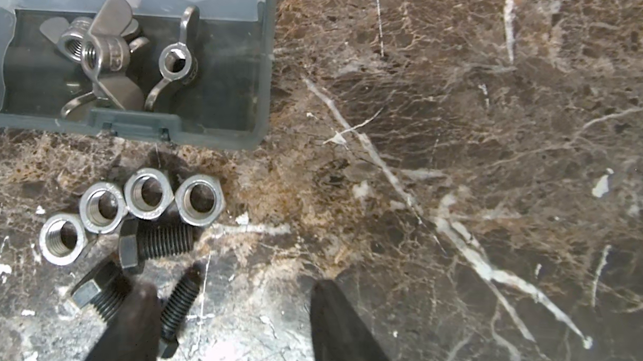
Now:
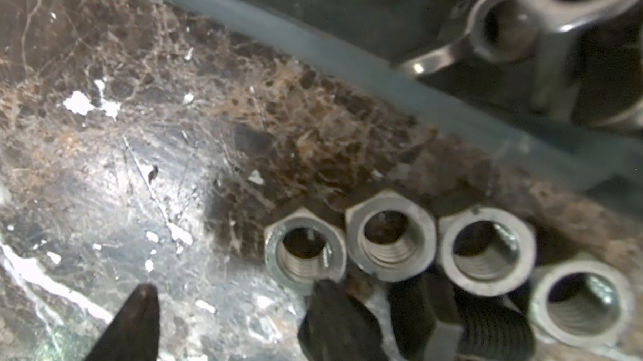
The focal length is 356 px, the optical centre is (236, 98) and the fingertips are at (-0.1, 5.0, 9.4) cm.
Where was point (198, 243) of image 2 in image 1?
[15, 269]
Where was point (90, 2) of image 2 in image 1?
out of view
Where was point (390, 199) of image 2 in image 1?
[97, 186]
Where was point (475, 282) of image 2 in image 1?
[148, 212]
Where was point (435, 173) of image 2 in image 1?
[131, 166]
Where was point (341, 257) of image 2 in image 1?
[80, 231]
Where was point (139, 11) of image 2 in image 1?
out of view
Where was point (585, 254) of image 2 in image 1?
[197, 175]
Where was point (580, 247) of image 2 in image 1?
[197, 173]
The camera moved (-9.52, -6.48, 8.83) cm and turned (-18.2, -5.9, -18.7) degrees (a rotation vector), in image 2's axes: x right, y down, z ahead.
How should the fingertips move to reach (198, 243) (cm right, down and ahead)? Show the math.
Same point in image 1: (15, 269)
Lens distortion: small
With the camera's turn undone = (15, 269) rotated by (18.2, 5.9, 18.7) degrees = (54, 78)
Parallax in y = 78 - 243 = -165 px
Pixels from centre = 78 - 98 = -20 px
Depth = (focal length * move down - pixels from centre * move ahead) / parallax = (356 * (-6.48) - (-20) * 8.83) / (-165) = (-2306.88 - (-176.6)) / (-165) = -2130.28 / (-165) = 12.9 cm
Right of the camera ≈ -1.4 cm
Down from the camera ≈ 4.9 cm
Offset = (right, down, depth) - fingertips = (-1.4, 4.9, 12.9) - (-0.1, 5.0, 9.4) = (-1.3, -0.1, 3.5) cm
Between the fingers? no
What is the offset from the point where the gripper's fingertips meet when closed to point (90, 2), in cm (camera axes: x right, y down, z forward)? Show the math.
Same point in image 1: out of view, so can't triangulate
Depth by eye ≈ 12.2 cm
Right of the camera ≈ -5.0 cm
Down from the camera ≈ -3.1 cm
Offset = (right, down, depth) - fingertips = (-5.0, -3.1, 12.2) - (-0.1, 5.0, 9.4) = (-4.9, -8.1, 2.8) cm
Between the fingers? no
